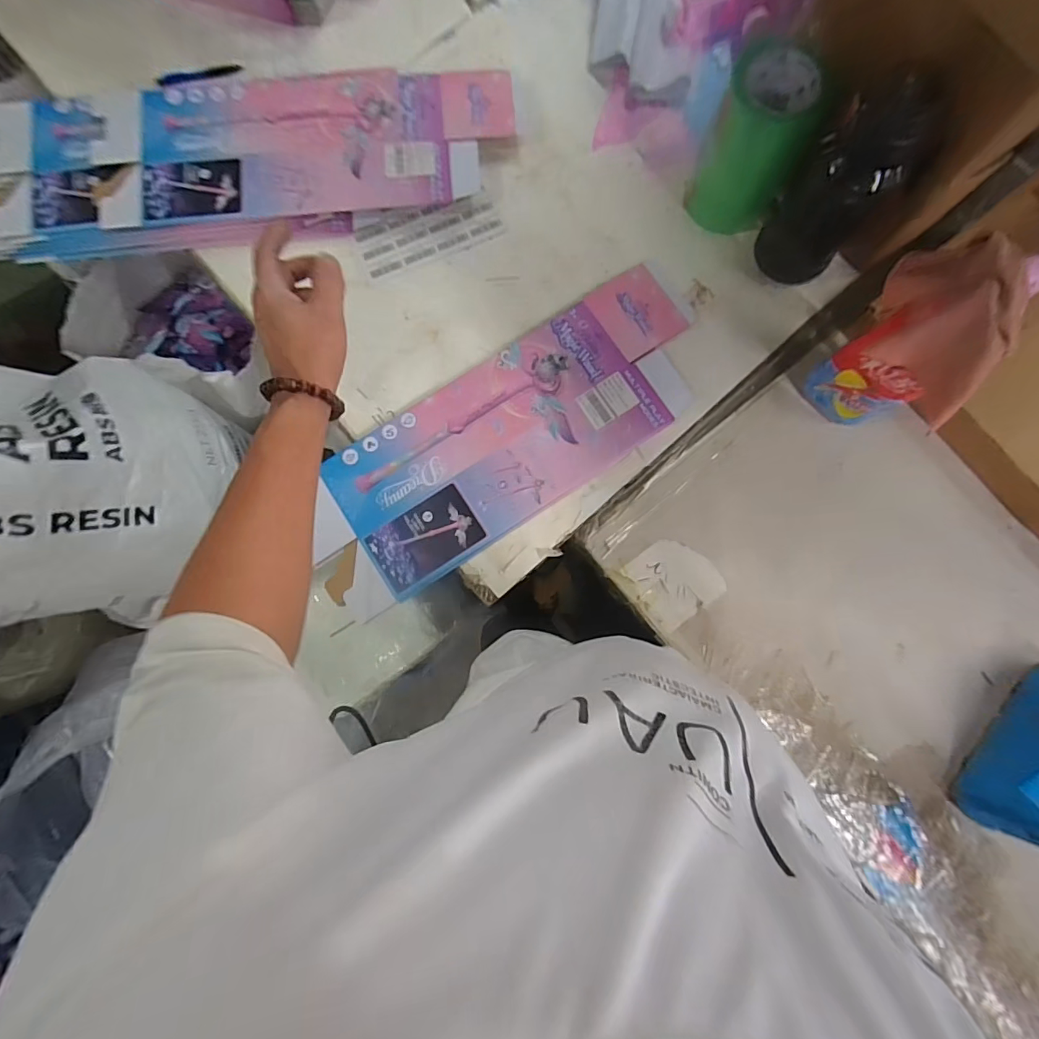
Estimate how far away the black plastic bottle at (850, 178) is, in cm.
54.2
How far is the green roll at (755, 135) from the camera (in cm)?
59.6
